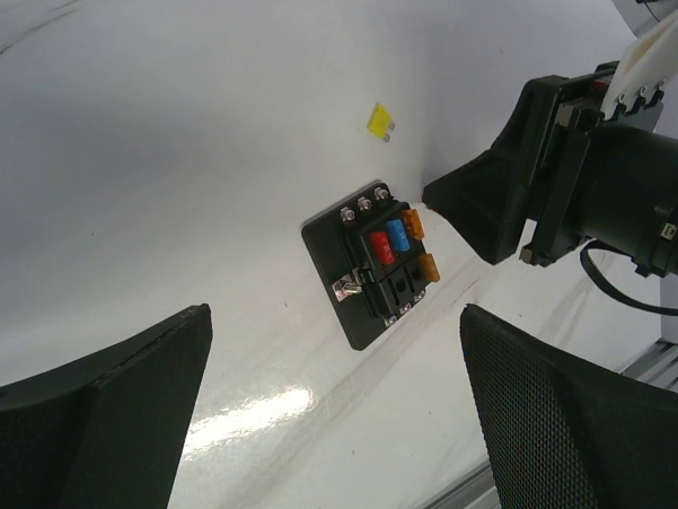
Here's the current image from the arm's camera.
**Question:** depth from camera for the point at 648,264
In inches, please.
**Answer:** about 8.2 in

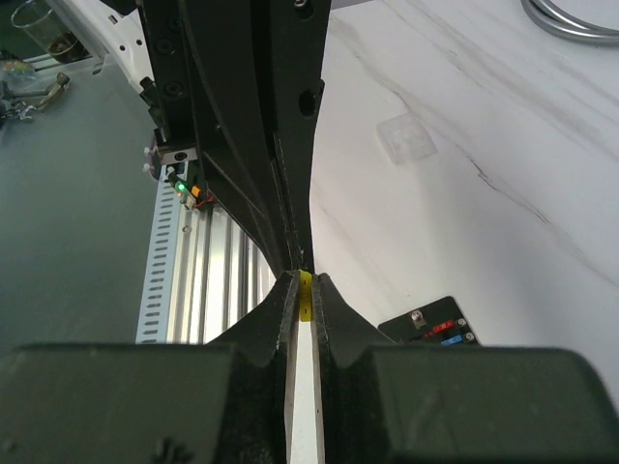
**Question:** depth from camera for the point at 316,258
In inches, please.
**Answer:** about 17.8 in

